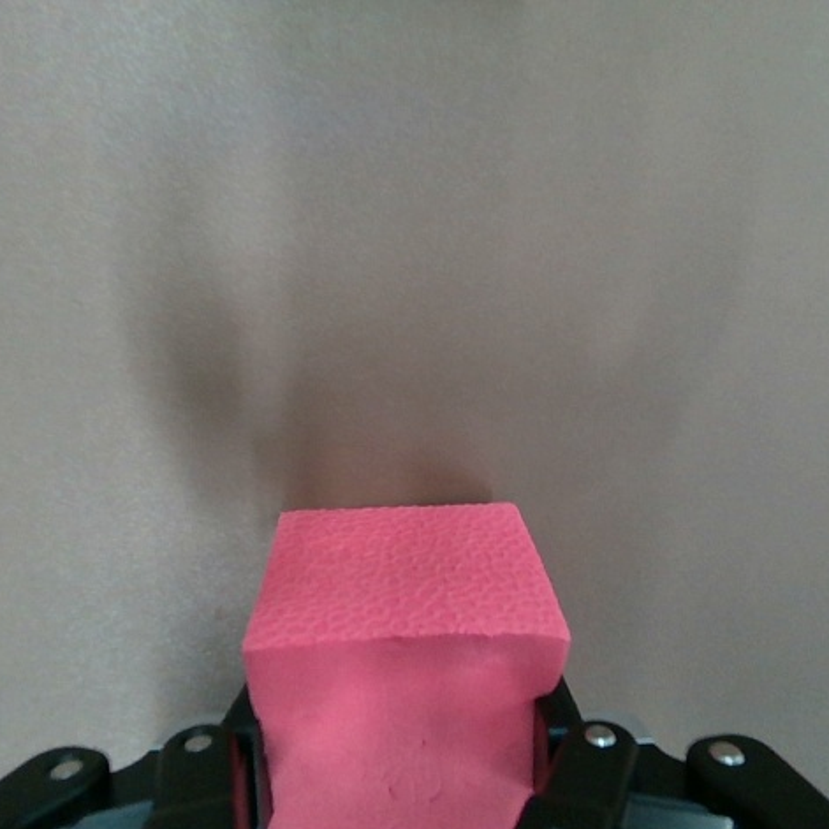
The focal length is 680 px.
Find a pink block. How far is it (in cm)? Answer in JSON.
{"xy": [405, 641], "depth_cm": 11.6}
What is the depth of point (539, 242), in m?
0.16
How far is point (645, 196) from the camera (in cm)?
16.3
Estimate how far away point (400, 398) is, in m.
0.17
